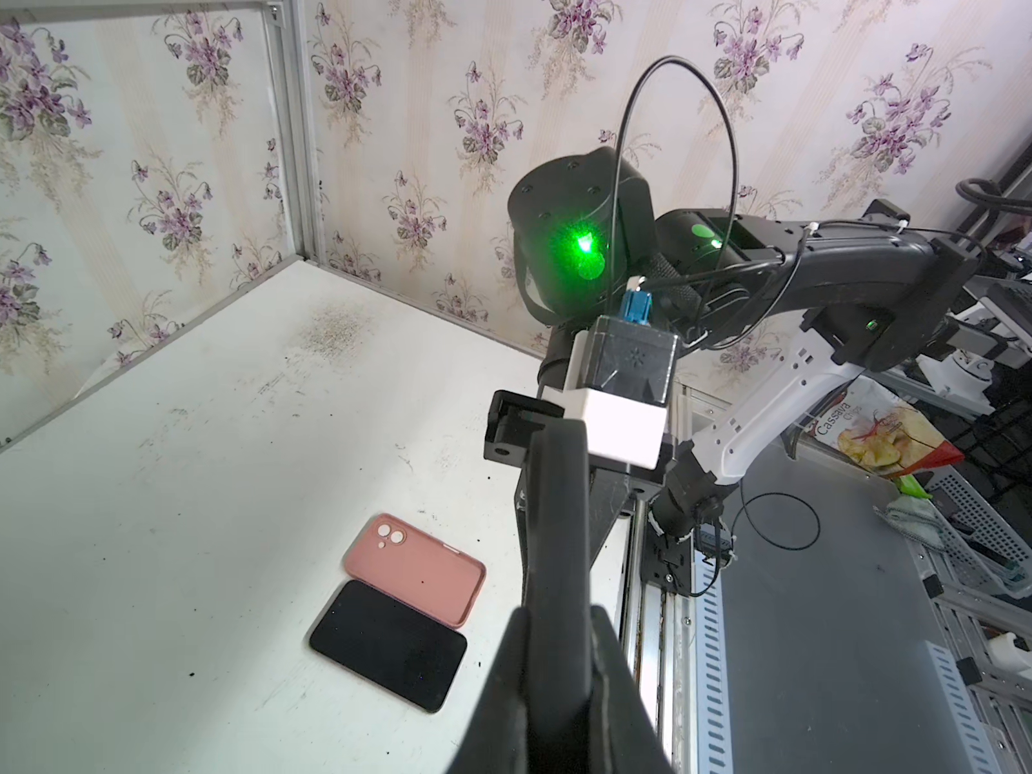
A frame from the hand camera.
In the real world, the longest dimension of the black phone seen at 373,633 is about 14.6cm.
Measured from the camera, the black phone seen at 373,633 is 44.9cm away.
